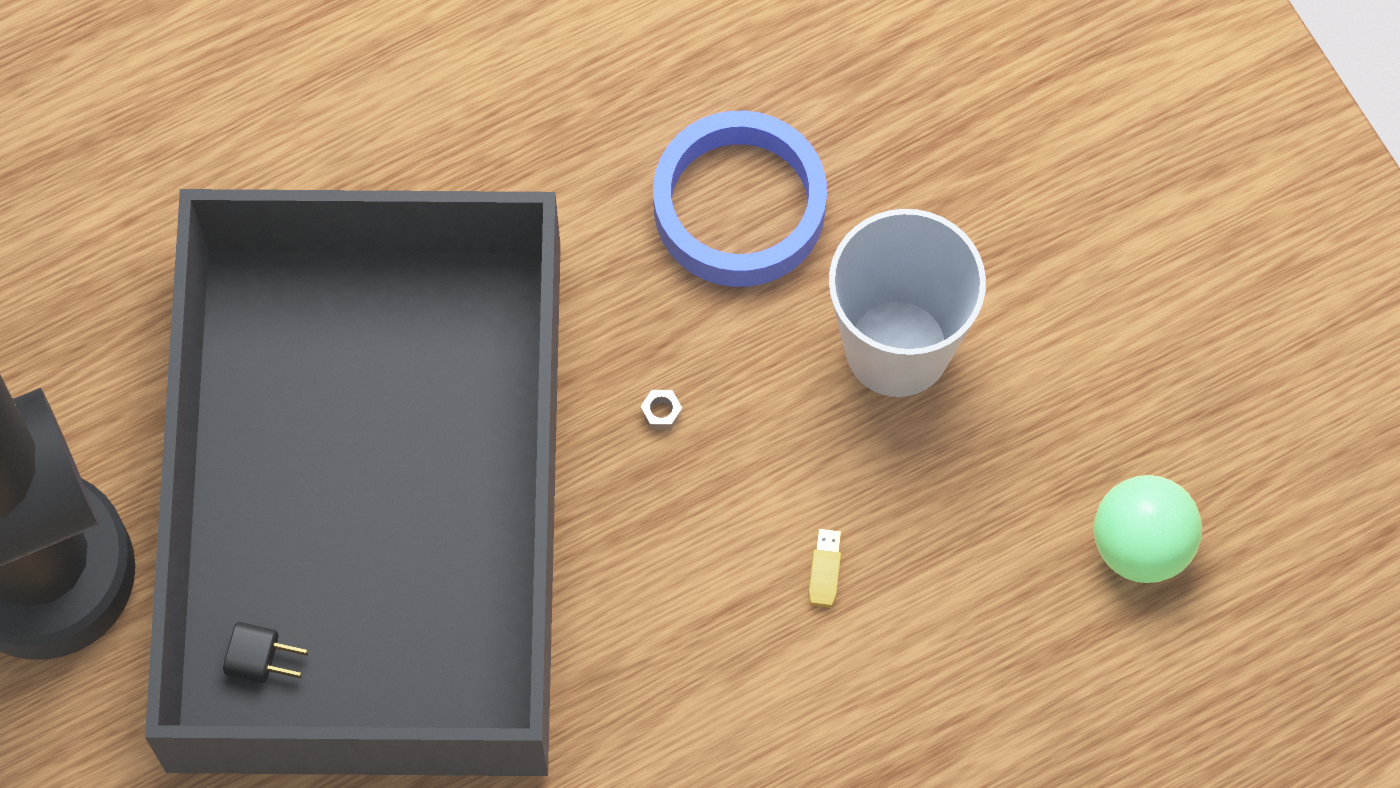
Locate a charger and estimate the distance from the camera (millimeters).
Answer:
(255, 653), 1854 millimeters

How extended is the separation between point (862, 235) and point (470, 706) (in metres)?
0.322

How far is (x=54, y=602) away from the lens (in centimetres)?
184.6

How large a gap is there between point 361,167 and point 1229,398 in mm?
495

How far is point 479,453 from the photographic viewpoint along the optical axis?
75.12 inches

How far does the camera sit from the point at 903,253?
6.197ft

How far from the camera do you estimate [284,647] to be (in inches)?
73.21

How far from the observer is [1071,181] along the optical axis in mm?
1965

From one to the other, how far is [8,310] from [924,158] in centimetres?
51.2

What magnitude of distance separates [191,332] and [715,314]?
11.21 inches

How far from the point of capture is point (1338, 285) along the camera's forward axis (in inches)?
76.54

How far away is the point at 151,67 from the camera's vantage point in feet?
6.527

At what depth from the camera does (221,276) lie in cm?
194.3

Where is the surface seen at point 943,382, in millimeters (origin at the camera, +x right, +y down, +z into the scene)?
(133, -6, 1925)

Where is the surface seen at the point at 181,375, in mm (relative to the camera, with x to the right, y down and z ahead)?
(-272, -10, 1852)

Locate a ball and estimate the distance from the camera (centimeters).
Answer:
(1147,529), 183.8 centimeters

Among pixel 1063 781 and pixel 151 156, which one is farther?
pixel 151 156
